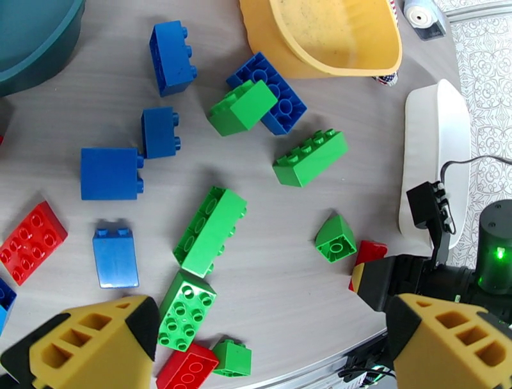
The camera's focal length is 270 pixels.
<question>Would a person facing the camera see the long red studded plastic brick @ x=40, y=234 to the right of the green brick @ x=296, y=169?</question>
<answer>Yes.</answer>
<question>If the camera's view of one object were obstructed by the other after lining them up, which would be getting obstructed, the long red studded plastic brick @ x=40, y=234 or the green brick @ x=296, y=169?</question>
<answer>The green brick.</answer>
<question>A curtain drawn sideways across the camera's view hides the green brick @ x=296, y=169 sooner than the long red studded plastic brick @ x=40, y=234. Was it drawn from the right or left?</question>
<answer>Right.</answer>
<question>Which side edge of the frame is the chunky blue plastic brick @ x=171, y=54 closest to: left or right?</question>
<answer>Left.</answer>
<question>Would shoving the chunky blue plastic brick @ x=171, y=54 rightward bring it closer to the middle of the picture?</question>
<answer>Yes.</answer>
